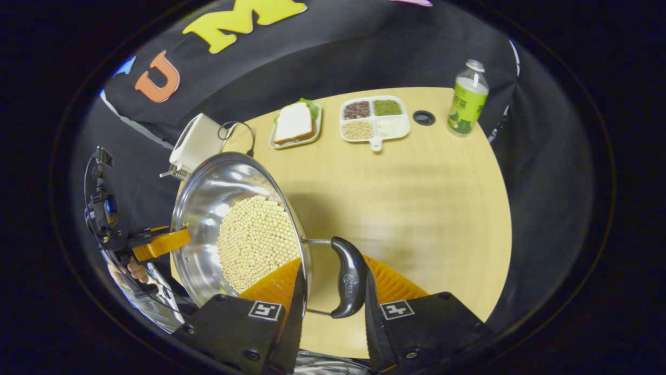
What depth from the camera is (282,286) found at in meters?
0.09

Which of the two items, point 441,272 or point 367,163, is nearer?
point 441,272

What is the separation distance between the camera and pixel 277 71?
450 millimetres

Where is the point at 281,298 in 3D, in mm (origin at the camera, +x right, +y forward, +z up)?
(-29, 78, -72)

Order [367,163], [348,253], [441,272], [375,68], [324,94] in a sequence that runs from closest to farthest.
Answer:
[348,253]
[441,272]
[367,163]
[375,68]
[324,94]

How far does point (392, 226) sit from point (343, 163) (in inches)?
7.02

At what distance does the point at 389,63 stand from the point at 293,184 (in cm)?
54.5

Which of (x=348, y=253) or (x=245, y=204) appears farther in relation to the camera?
(x=245, y=204)

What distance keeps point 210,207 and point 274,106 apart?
21.32 inches

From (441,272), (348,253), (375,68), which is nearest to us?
(348,253)

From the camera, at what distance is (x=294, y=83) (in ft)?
1.67

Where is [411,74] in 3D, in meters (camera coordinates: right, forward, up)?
(0.283, 0.457, 0.464)

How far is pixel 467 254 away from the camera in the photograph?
21.7 cm

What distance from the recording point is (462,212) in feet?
0.82

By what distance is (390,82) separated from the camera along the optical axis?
0.50 meters

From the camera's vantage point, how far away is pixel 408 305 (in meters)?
0.06

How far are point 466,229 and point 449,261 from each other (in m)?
0.07

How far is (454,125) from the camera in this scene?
0.28 meters

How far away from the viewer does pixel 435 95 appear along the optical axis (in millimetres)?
366

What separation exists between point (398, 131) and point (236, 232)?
1.240 feet

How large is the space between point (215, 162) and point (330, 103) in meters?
0.40

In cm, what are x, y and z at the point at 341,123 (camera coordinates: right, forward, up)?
(2.1, 39.8, 17.5)

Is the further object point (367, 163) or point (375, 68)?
point (375, 68)
